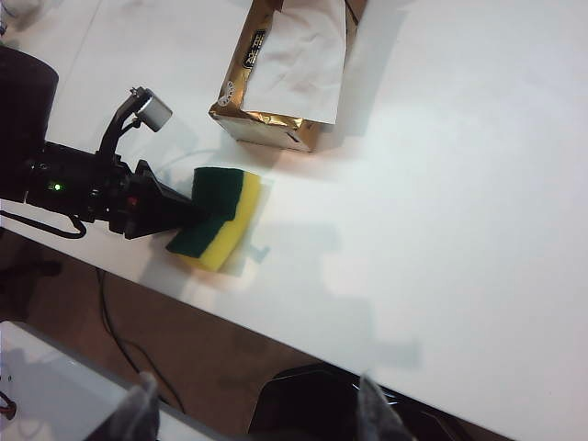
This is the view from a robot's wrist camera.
the sponge at 227,192 distance (gripper tips) - 32.1 cm
forward reach from the gripper tips to the tissue box at 268,129 - 30.6 cm
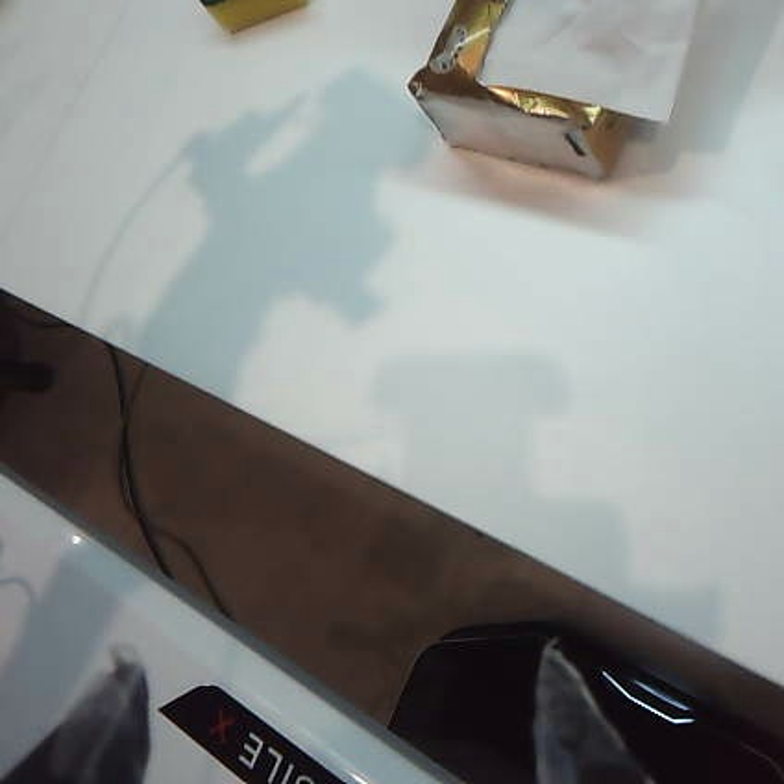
the tissue box at 511,122 distance (gripper tips) - 32.9 cm
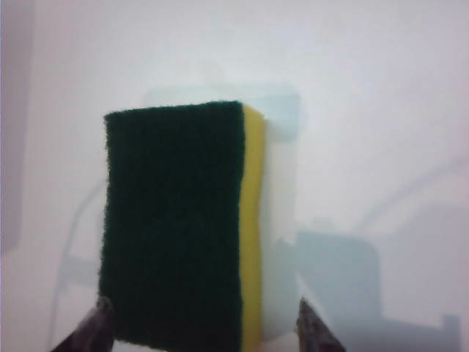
the sponge at 179,273 distance (gripper tips) - 5.2 cm
